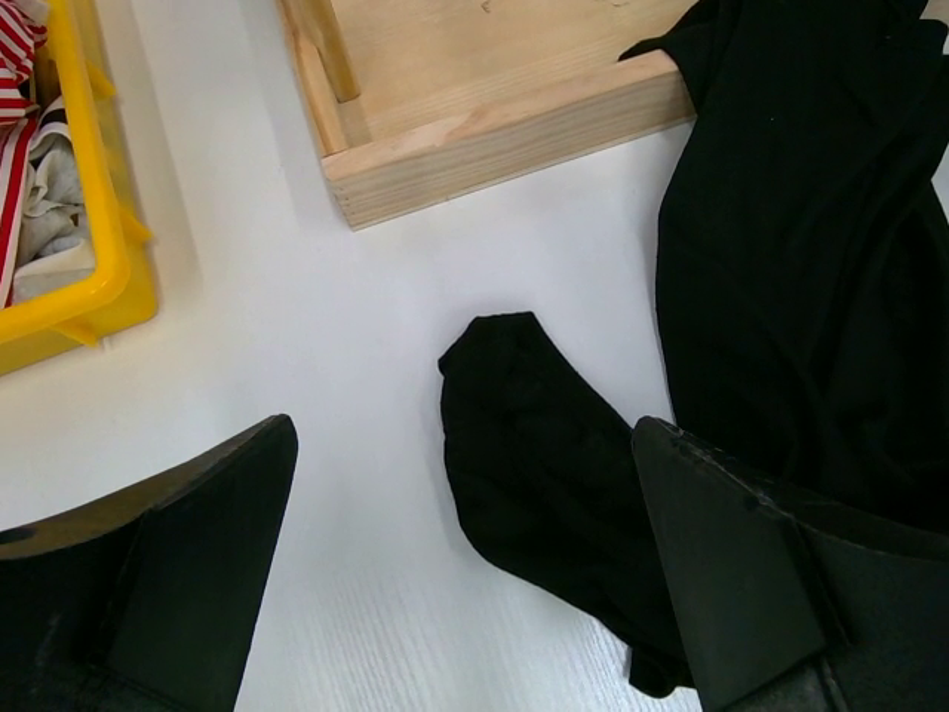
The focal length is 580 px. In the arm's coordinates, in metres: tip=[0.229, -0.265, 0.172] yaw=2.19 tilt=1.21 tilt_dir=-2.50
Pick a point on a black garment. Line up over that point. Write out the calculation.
Black garment: pixel (539, 451)
Spot straight below the gripper: (487, 501)
Gap right in the image: about 0.027 m
Gap up in the image: about 0.025 m
Image right, in the arm's axes = (cos(yaw), sin(yaw)) = (cos(2.19), sin(2.19)) = (-0.580, 0.814)
Image up, in the arm's axes = (-sin(yaw), cos(yaw)) = (-0.814, -0.580)
Move = gap right * image right + gap up * image up = 0.027 * (-0.580, 0.814) + 0.025 * (-0.814, -0.580) = (-0.036, 0.007) m
Target = tip + move = (0.229, -0.265) + (-0.036, 0.007) = (0.193, -0.258) m
Length of the move = sqrt((-0.036)^2 + 0.007^2) = 0.037 m
Lined up already (within 0.02 m)? 0.037 >= 0.02, so no
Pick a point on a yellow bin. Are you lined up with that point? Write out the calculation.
Yellow bin: pixel (70, 318)
Spot straight below the gripper: (487, 501)
Gap right in the image: about -0.224 m
Gap up in the image: about 0.092 m
Image right, in the arm's axes = (cos(yaw), sin(yaw)) = (cos(2.19), sin(2.19)) = (-0.580, 0.814)
Image up, in the arm's axes = (-sin(yaw), cos(yaw)) = (-0.814, -0.580)
Move = gap right * image right + gap up * image up = -0.224 * (-0.580, 0.814) + 0.092 * (-0.814, -0.580) = (0.055, -0.236) m
Target = tip + move = (0.229, -0.265) + (0.055, -0.236) = (0.284, -0.501) m
Length of the move = sqrt(0.055^2 + (-0.236)^2) = 0.242 m
Lined up (within 0.02 m)? 0.242 >= 0.02, so no
